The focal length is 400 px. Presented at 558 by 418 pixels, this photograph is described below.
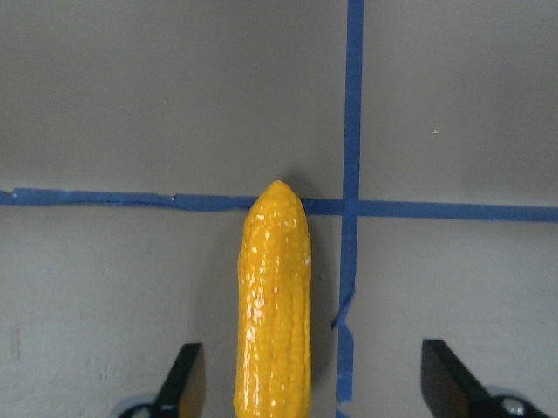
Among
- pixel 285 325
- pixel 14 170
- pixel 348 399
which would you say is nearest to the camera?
pixel 285 325

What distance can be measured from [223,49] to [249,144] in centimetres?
5.7

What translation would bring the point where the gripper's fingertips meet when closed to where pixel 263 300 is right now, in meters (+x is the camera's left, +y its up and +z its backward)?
(0.021, 0.012, -0.043)

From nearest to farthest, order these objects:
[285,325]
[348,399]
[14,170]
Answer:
[285,325], [14,170], [348,399]

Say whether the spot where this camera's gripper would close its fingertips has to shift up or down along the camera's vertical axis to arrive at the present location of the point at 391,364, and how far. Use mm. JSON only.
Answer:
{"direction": "down", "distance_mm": 38}

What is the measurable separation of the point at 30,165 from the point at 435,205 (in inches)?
9.34

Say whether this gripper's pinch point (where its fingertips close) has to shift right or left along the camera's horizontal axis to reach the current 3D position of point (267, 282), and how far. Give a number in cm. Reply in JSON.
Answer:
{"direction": "left", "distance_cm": 1.9}

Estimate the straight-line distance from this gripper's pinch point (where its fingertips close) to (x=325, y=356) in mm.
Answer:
92

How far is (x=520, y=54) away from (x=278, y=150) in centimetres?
16.3

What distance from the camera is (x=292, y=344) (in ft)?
0.669

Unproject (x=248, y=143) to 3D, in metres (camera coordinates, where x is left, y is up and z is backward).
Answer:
(0.021, 0.037, -0.236)

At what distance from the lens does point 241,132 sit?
0.236m

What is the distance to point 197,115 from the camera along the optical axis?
23.3cm

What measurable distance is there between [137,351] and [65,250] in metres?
0.071

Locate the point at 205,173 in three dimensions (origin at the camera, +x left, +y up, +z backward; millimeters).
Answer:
(46, 19, -235)

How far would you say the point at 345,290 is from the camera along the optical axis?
0.245 metres

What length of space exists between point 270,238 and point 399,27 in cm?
15.0

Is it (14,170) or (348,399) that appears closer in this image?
(14,170)

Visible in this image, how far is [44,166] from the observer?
0.740 feet

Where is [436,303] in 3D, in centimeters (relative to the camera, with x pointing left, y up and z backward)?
(-9.5, -6.1, -25.0)

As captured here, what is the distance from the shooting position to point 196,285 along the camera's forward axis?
23.6 cm

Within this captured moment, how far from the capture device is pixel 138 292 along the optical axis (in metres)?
0.233

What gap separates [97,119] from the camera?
22.7 cm

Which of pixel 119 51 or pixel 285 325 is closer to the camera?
pixel 285 325

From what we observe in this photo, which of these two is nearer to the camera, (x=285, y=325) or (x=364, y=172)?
(x=285, y=325)

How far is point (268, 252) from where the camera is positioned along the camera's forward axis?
20.5 cm

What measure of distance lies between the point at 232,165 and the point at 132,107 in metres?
0.065
